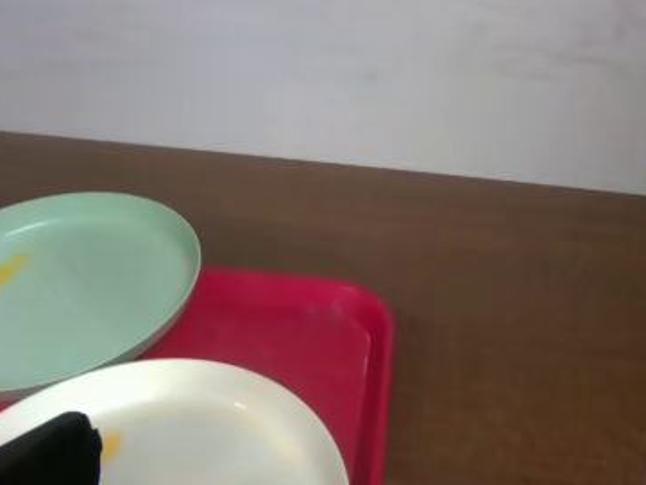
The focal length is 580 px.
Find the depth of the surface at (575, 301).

Roughly 16.6 in.

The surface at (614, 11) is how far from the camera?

Roughly 20.2 in.

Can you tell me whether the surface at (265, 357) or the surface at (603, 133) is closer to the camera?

The surface at (265, 357).

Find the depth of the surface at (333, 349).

Roughly 14.6 in.

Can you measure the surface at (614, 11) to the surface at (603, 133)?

Roughly 4.7 in.

